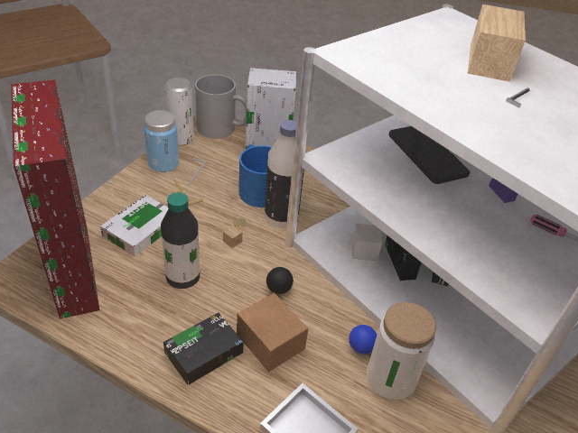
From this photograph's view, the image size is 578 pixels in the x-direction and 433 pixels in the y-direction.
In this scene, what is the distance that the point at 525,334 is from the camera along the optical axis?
26.99 inches

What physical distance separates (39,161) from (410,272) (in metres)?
0.582

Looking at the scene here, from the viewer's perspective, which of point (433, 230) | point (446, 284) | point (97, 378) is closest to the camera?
point (433, 230)

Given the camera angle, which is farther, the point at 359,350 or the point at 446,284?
the point at 446,284

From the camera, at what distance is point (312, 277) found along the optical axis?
98.2 cm

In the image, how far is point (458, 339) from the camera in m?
0.889

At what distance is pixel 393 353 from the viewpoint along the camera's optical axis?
0.754 m

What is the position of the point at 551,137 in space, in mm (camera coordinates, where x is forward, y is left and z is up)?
(673, -300, 90)

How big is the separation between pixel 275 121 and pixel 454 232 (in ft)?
1.574

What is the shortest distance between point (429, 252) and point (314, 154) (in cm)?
24.7

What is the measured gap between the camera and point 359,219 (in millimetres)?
1074

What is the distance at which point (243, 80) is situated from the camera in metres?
2.824

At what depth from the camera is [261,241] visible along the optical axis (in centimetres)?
103.6

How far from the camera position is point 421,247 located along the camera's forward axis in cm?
77.7

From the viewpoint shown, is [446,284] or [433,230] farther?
[446,284]

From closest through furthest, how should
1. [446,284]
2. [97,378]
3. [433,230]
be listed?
[433,230] < [446,284] < [97,378]

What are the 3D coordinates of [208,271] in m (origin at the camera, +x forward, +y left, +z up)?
(0.973, 0.134, -0.092)

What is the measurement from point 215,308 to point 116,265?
0.613 feet

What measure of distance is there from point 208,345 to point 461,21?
615mm

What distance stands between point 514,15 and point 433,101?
0.623 feet

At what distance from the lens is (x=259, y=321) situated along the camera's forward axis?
2.760ft

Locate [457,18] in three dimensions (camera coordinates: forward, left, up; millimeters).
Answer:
(903, -259, 304)
